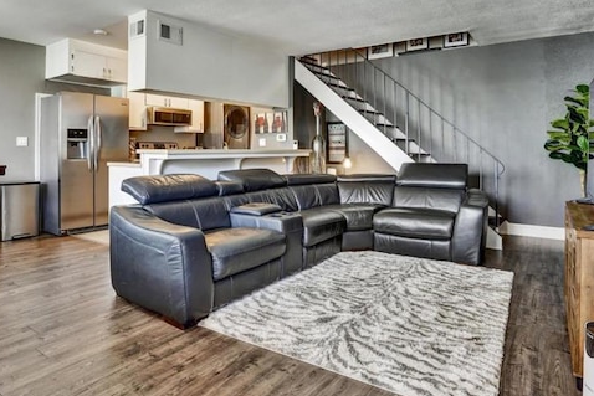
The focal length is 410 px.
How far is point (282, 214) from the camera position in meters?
3.80

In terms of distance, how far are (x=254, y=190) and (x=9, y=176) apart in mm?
3433

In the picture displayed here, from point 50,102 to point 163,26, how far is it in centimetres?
218

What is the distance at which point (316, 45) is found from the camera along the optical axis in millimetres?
5628

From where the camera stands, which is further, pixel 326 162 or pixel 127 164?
pixel 326 162

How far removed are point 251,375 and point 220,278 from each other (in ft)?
2.80

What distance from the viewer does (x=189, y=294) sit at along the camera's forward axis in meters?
2.52

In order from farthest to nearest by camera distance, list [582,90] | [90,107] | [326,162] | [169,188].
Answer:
[326,162] → [90,107] → [582,90] → [169,188]

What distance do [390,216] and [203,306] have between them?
7.99ft

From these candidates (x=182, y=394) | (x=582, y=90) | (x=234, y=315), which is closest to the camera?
(x=182, y=394)

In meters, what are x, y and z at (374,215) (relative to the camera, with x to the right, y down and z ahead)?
(0.84, 0.18, 4.57)

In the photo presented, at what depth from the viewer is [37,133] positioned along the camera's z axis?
5455 mm

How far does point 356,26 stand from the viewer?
4769 mm

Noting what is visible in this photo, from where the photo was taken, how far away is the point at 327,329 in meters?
2.53

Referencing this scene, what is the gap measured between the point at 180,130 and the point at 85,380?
556cm

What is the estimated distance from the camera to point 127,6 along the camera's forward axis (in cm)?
395

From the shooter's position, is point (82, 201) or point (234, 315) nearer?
point (234, 315)

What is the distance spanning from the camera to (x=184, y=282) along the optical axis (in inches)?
98.9

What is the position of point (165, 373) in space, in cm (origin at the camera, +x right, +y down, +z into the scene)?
(-64, 85, 205)

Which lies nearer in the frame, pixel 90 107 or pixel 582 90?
pixel 582 90

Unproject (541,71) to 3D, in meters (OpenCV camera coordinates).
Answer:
(3.20, -1.67, 5.46)

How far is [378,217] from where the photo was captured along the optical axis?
4.49 m

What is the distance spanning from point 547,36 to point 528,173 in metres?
1.78
